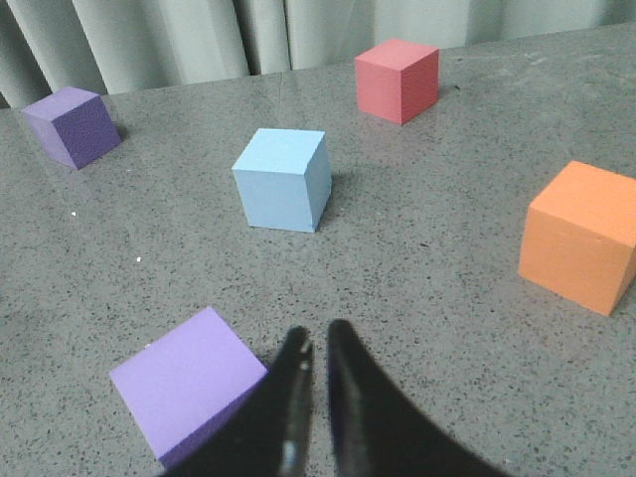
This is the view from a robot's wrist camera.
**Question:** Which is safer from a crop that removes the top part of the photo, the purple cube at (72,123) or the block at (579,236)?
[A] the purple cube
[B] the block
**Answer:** [B] the block

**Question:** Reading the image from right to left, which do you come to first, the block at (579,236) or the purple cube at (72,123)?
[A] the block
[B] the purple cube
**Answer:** [A] the block

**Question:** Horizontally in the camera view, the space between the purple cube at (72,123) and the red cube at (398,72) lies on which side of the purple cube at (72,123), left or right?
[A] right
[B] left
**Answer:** [A] right

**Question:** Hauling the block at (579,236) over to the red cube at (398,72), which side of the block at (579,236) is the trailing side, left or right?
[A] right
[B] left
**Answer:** [A] right

